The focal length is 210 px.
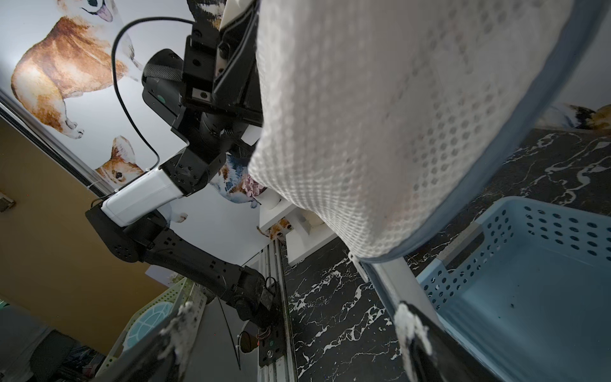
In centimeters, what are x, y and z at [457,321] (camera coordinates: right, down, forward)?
(24.4, 18.1, 32.3)

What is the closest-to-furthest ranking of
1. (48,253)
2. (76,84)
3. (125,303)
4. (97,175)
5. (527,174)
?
(527,174)
(76,84)
(97,175)
(48,253)
(125,303)

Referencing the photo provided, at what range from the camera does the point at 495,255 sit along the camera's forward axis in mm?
343

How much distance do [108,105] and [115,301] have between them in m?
0.859

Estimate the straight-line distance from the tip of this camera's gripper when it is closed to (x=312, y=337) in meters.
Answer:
0.425

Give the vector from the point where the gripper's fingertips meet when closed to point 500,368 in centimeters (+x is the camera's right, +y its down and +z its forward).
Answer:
(25.4, 15.2, 17.1)

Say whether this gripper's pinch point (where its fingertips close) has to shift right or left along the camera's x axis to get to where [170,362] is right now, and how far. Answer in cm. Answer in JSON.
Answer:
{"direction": "left", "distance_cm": 4.8}

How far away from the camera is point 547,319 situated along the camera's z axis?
0.893 feet

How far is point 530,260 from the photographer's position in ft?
1.059

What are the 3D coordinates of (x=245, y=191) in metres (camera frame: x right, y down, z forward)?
(-0.181, -0.006, 0.758)

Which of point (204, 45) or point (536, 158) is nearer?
point (204, 45)

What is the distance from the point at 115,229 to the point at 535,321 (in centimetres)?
66.3

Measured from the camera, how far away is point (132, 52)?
0.578 metres

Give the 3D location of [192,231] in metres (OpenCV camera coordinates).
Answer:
(-0.384, 0.129, 0.791)

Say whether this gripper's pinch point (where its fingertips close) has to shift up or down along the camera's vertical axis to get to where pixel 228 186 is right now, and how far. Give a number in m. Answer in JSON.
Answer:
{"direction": "up", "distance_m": 0.073}

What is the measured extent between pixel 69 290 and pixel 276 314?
1048mm

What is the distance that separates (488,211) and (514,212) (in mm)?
39

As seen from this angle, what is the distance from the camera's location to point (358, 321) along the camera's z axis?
0.415 meters

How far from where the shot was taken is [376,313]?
15.99 inches

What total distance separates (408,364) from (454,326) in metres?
0.326

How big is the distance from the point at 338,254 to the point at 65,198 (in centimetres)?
101.3

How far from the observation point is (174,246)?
0.462 metres

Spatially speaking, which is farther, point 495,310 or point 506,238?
point 506,238

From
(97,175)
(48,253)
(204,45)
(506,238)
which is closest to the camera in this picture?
(204,45)

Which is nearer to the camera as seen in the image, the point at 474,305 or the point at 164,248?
the point at 474,305

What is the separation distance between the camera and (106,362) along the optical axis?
683mm

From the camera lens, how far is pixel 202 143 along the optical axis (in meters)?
0.310
